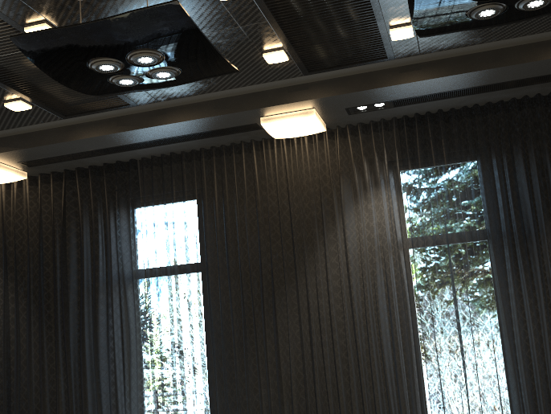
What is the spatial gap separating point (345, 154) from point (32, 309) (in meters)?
3.52

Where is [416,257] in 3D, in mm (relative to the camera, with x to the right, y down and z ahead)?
(1268, 456, 6419)

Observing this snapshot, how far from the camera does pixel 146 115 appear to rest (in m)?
6.44

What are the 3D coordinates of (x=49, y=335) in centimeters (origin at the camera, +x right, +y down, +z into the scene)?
(-231, 131, 721)

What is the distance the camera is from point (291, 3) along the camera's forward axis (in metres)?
4.69

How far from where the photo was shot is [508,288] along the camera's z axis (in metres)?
6.16

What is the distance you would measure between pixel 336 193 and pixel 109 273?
2.39m

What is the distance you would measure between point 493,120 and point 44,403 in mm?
5056

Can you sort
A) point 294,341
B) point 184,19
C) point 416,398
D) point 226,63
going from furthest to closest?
point 294,341 > point 416,398 > point 226,63 > point 184,19

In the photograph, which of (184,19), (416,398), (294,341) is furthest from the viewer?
(294,341)

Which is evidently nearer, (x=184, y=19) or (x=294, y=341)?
(x=184, y=19)

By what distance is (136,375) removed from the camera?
692 cm

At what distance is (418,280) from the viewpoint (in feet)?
20.9

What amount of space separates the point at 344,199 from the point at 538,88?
6.36ft

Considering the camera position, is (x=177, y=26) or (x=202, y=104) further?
(x=202, y=104)

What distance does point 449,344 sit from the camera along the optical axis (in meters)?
6.23

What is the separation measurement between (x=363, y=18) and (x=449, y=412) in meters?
3.32

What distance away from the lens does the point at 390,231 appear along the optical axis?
21.3ft

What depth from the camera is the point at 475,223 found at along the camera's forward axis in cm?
632

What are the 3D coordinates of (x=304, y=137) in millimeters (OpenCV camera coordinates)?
(278, -655, 6783)

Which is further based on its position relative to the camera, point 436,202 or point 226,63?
point 436,202

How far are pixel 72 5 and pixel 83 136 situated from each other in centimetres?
228

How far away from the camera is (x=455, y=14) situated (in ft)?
13.5
